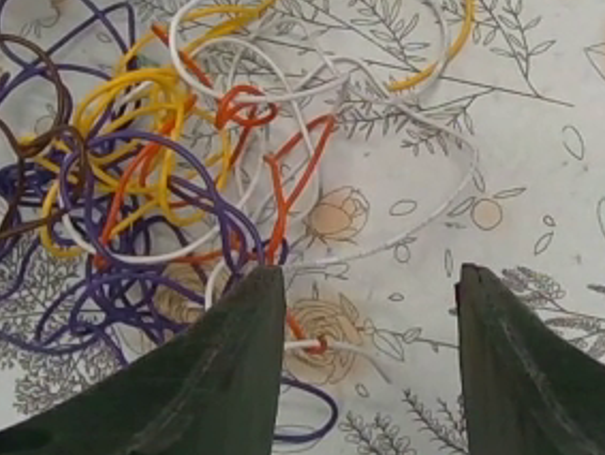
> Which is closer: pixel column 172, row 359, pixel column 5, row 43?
Pixel column 172, row 359.
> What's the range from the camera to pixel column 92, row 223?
Close to 0.260m.
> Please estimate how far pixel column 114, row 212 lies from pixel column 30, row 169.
Around 0.043m.
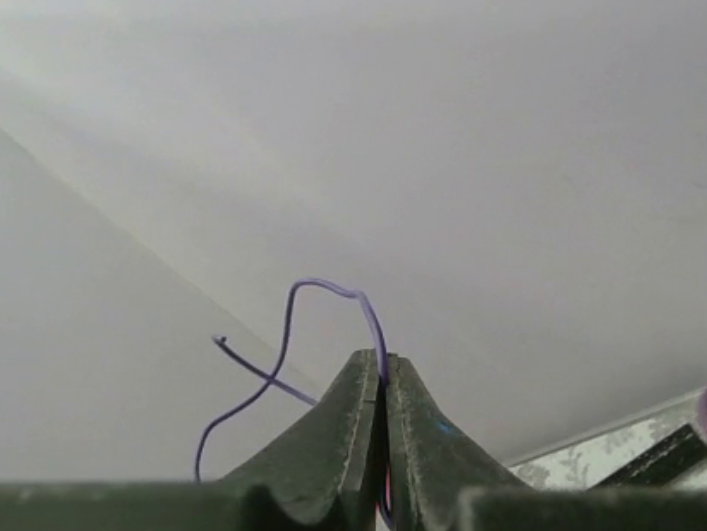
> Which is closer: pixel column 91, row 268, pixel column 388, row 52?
Pixel column 388, row 52.
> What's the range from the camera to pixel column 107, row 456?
Close to 0.733m.
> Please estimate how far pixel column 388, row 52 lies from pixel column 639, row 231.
Around 0.314m.
